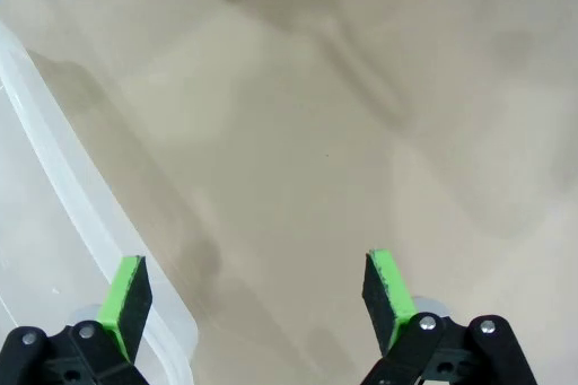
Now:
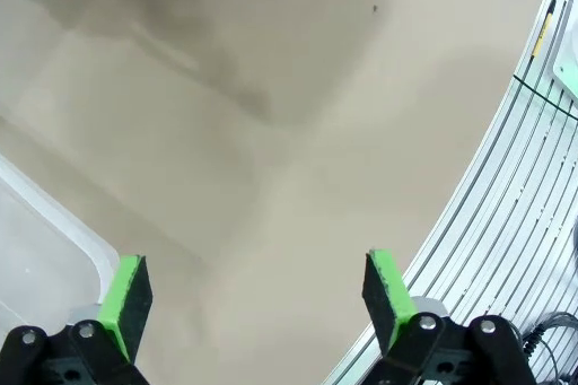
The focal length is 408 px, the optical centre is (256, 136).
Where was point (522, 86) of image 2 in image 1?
out of view
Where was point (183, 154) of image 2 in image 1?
[341, 219]
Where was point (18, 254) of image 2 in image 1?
[52, 268]
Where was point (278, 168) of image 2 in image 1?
[460, 279]
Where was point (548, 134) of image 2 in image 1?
out of view
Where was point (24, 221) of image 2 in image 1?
[74, 229]
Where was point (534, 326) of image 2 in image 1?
out of view
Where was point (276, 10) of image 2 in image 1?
[513, 56]
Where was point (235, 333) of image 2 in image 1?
out of view
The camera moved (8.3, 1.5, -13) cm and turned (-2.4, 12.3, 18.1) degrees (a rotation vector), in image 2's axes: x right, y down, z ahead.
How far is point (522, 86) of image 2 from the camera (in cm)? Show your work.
Match in image 1: out of view, so can't triangulate
Depth by eye ≈ 56.8 cm
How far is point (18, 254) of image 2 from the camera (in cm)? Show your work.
Match in image 1: (52, 268)
Lens distortion: too large to triangulate
Depth by eye ≈ 36.9 cm
